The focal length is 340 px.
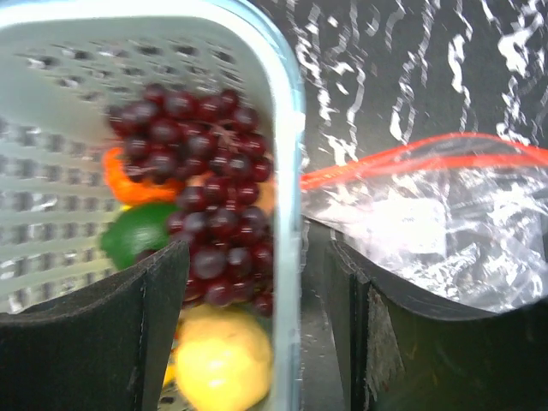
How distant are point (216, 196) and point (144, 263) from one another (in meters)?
0.12

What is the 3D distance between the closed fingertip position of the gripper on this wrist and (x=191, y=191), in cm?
10.2

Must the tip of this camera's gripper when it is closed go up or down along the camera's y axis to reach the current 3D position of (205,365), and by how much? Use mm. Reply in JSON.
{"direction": "down", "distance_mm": 92}

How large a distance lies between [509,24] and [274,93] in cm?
29.5

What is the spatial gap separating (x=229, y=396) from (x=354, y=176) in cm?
21.5

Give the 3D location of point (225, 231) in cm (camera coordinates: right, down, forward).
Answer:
(-3.2, 1.5, 22.2)

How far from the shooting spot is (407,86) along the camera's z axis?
0.32m

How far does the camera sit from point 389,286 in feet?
0.30

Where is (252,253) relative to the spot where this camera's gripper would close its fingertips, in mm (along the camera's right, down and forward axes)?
(-7, 14, 77)

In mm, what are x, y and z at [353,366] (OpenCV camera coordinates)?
(25, 50, 105)

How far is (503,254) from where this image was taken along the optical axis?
31.2 centimetres

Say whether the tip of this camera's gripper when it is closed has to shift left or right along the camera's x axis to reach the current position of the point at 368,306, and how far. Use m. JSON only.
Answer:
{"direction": "right", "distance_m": 0.033}

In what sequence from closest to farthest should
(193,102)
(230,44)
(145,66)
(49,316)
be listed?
(49,316), (230,44), (145,66), (193,102)

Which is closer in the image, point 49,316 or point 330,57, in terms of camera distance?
point 49,316

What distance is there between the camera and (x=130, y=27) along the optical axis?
16.7 cm

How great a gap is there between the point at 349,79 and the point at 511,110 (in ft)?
0.51

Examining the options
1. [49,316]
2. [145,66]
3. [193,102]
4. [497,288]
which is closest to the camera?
[49,316]

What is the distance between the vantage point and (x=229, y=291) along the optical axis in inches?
8.33

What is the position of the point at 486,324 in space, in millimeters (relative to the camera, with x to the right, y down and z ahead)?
(28, 15, 43)

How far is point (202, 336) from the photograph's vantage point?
0.24 meters

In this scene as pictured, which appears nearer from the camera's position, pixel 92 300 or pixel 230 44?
pixel 92 300

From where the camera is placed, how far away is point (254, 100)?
0.741 ft

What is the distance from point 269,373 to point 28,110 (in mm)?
245

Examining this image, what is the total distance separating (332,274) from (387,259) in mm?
206

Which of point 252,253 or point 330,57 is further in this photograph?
point 330,57

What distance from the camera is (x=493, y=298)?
31.2 cm

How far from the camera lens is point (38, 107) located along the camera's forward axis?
22.2cm
